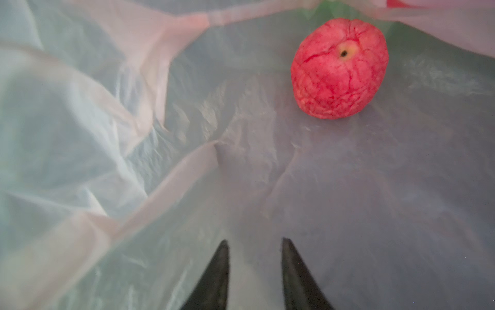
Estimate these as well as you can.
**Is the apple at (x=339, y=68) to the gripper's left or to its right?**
right

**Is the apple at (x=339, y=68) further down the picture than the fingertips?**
no

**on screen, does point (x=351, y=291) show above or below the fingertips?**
below

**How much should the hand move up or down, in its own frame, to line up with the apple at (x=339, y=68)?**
up by 0.083 metres

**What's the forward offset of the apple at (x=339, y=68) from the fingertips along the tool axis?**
0.081 metres

